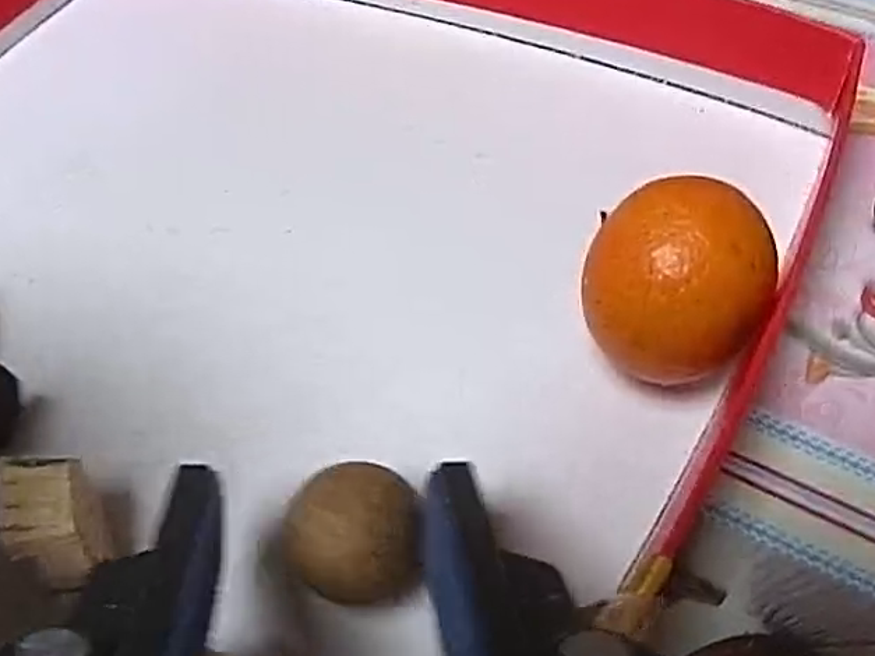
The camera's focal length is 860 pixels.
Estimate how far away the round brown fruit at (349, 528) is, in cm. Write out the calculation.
Real span ≈ 2.1 cm
Edge pixels: (349, 462), (349, 603)
Span in the image = 603 − 462 = 141 px
Depth = focal length × real span / span in the image = 860 × 2.1 / 141 = 12.8 cm
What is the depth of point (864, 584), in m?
0.11
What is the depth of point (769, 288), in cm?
12.2
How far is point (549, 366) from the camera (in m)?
0.15
